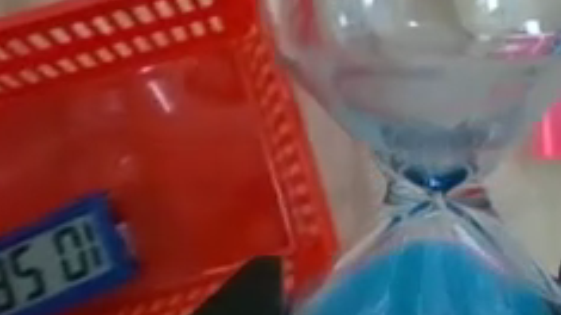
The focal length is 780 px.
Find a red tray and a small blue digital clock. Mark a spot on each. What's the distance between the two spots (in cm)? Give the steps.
Red tray: at (113, 91), depth: about 29.3 cm
Small blue digital clock: at (44, 268), depth: about 27.6 cm
Difference across the image: about 6.7 cm
Depth difference = 29.3 - 27.6 = 1.7 cm
Distance = sqrt(difference across the image^2 + depth difference^2) = sqrt(6.7^2 + 1.7^2) = 6.9 cm
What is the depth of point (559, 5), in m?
0.075
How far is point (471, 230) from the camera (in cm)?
7.8
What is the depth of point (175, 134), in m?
0.294
